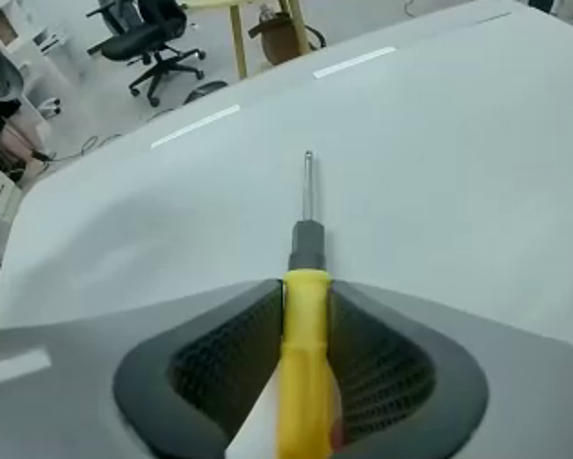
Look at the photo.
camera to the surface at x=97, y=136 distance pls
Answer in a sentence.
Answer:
Along the camera's viewing axis, the surface at x=97, y=136 is 1.83 meters out.
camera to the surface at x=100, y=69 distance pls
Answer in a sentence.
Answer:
Along the camera's viewing axis, the surface at x=100, y=69 is 2.57 meters out.
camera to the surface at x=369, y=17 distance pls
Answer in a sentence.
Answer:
Along the camera's viewing axis, the surface at x=369, y=17 is 1.73 meters out.
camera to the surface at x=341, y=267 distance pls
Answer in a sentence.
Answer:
Along the camera's viewing axis, the surface at x=341, y=267 is 0.14 meters out.
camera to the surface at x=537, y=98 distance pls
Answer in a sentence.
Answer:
Along the camera's viewing axis, the surface at x=537, y=98 is 0.14 meters out.
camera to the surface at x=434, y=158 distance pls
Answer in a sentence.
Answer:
Along the camera's viewing axis, the surface at x=434, y=158 is 0.15 meters out.
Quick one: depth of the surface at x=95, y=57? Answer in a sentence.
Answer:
The distance from the camera to the surface at x=95, y=57 is 2.92 meters.
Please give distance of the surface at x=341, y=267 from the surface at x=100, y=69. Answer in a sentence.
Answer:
The 3D distance between the surface at x=341, y=267 and the surface at x=100, y=69 comes to 3.79 meters.
